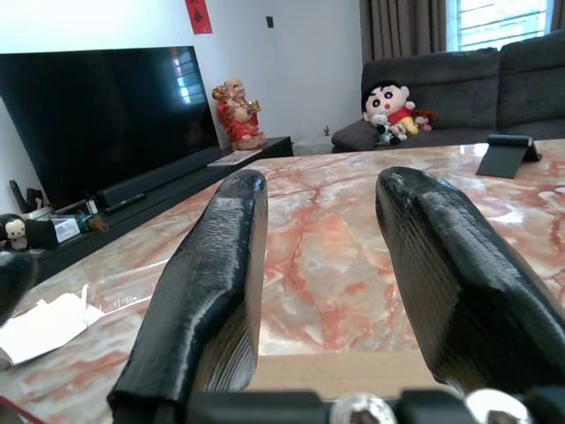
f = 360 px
nearest to cam (the spot at pixel (523, 241)|the spot at pixel (499, 389)): spot at pixel (499, 389)
closer: the spot at pixel (369, 359) or the spot at pixel (292, 201): spot at pixel (369, 359)
the spot at pixel (369, 359) to the spot at pixel (512, 155) straight line (mm): 531
the spot at pixel (260, 241) z distance from camera (mm): 75
estimated depth of the spot at pixel (504, 243) (mm): 61
